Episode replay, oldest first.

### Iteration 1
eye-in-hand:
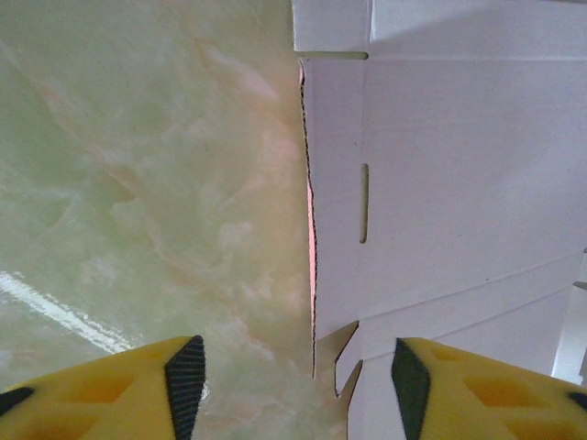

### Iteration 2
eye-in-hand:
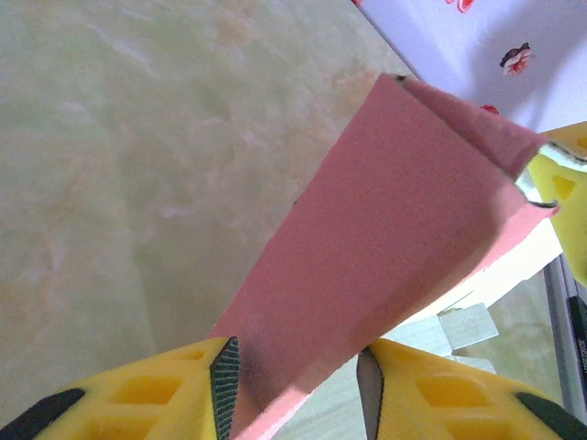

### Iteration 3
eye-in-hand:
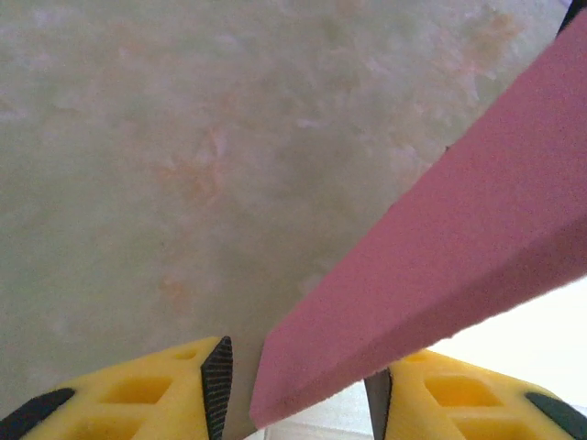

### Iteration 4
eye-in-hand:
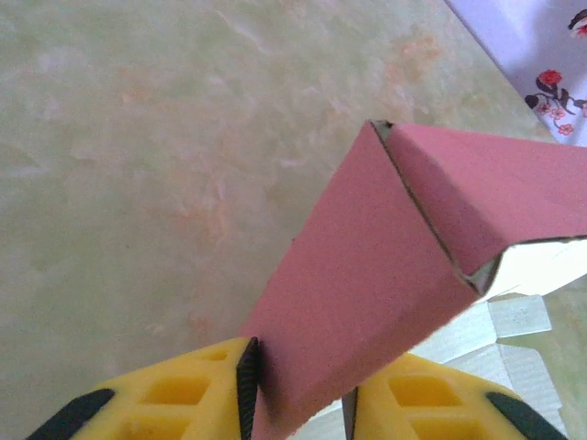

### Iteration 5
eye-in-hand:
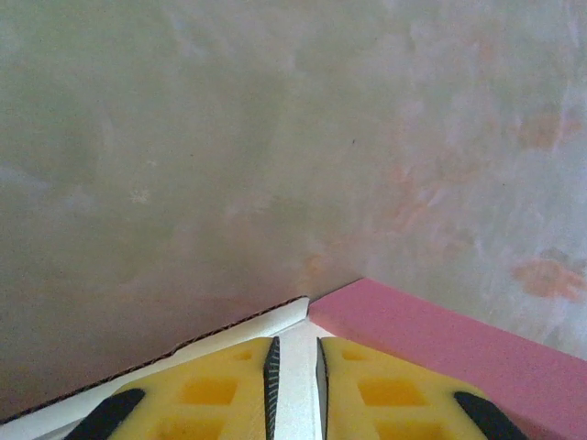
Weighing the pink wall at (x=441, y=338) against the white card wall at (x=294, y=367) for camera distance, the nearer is the pink wall.
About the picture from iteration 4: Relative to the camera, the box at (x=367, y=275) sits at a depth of 6.2cm.
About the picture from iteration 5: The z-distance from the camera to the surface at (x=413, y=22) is 12.0cm.
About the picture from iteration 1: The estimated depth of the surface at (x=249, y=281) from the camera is 16.1cm.
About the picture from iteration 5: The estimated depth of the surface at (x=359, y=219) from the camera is 12.4cm.
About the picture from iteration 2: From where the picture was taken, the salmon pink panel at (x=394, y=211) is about 6.7cm away.
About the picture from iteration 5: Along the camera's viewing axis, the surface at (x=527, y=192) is 20.1cm out.
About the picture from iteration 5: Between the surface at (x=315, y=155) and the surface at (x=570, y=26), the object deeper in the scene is the surface at (x=570, y=26).
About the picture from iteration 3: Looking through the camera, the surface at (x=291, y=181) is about 16.8cm away.
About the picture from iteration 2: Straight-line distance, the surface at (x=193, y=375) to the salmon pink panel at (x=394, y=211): 4.9cm.
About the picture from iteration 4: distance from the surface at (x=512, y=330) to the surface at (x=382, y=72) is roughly 24.0cm
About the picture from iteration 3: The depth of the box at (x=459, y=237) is 5.7cm.
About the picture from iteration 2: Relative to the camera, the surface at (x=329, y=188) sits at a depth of 8.0cm.
